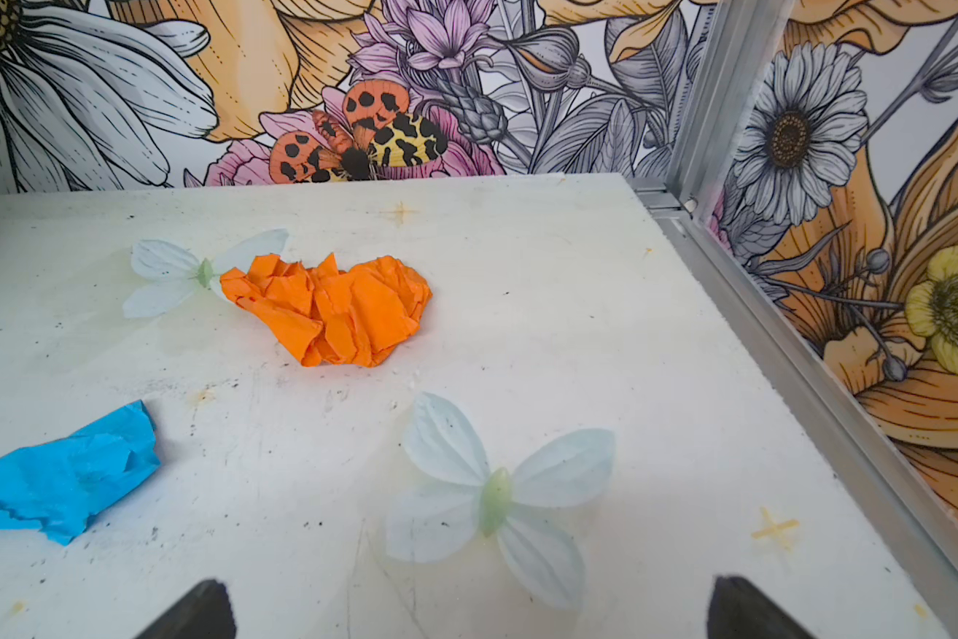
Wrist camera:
[request] Suppose the blue scrap seen at [33, 485] is to be moved into the orange scrap seen at [329, 310]'s column of the photo. Is the needed shift toward the right?
[reply] yes
[request] For the orange scrap seen at [329, 310] to come early in a sideways sweep across the picture, which side should the sweep start on, right or left?
[reply] left
[request] Suppose a fan blew on the blue scrap seen at [33, 485] from the side that faces the centre of the picture. Which way would it get pushed, left or right?
[reply] left
